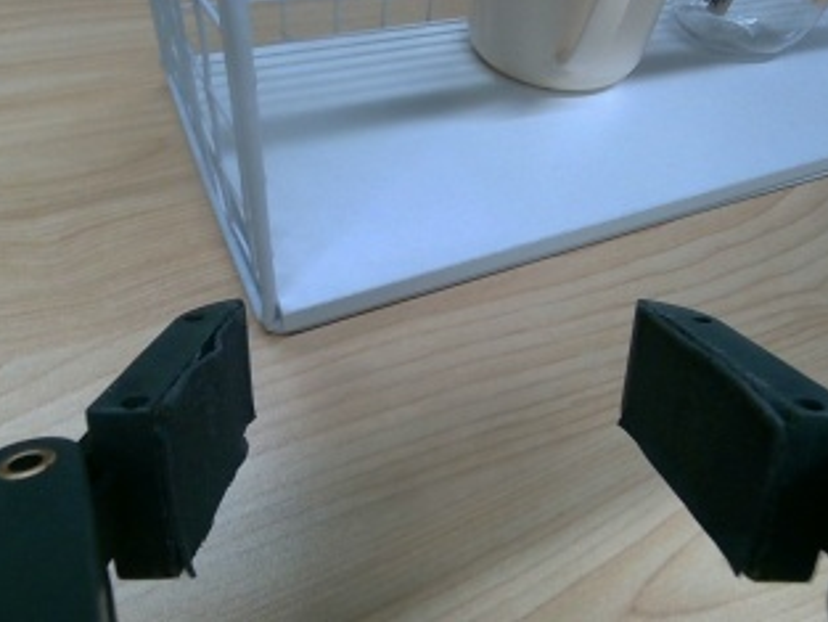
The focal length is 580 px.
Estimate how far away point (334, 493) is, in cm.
15.8
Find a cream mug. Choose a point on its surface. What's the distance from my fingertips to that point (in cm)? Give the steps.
Where the fingertips would meet: at (430, 342), depth ~ 11.4 cm
Cream mug: at (562, 35), depth ~ 23.5 cm
Forward = object depth - fingertip depth = 23.5 - 11.4 = 12.1 cm
Right of the fingertips ~ 6.5 cm
Down from the fingertips ~ -11.8 cm
Straight-line distance = sqrt(forward**2 + right**2 + down**2) = sqrt(12.1**2 + 6.5**2 + (-11.8)**2) = 18.1 cm
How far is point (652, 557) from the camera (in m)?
0.15
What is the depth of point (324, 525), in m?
0.15
